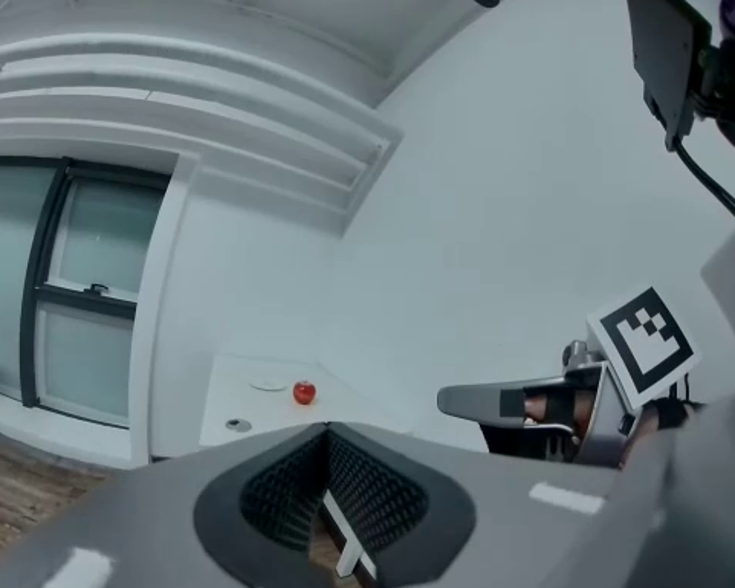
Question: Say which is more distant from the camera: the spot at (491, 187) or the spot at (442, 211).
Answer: My answer is the spot at (442, 211).

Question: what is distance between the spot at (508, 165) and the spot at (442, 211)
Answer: That's roughly 26.6 cm.

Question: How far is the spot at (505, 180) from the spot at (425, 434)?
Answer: That's roughly 79.7 cm.

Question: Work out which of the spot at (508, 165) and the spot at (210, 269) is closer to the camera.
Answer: The spot at (508, 165) is nearer the lens.

